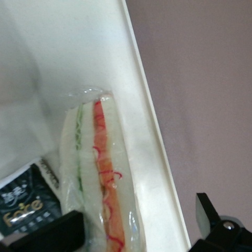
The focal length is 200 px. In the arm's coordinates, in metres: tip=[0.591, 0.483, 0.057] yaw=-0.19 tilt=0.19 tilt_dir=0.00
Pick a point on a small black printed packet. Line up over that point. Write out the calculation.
Small black printed packet: at (20, 205)
Going straight down, the gripper lands at: (133, 171)
Error right in the picture ≈ -0.097 m
Error up in the picture ≈ -0.013 m
Picture right, in the arm's axes = (cos(yaw), sin(yaw)) = (cos(-0.19), sin(-0.19)) = (0.982, -0.189)
Picture up, in the arm's axes = (-sin(yaw), cos(yaw)) = (0.189, 0.982)
Move = error right × picture right + error up × picture up = -0.097 × (0.982, -0.189) + (-0.013) × (0.189, 0.982) = (-0.098, 0.006) m
Goal = tip + move = (0.591, 0.483) + (-0.098, 0.006) = (0.493, 0.489) m
Length of the move = √((-0.098)² + 0.006²) = 0.098 m
Lined up already (within 0.02 m)? 0.098 ≥ 0.02, so no
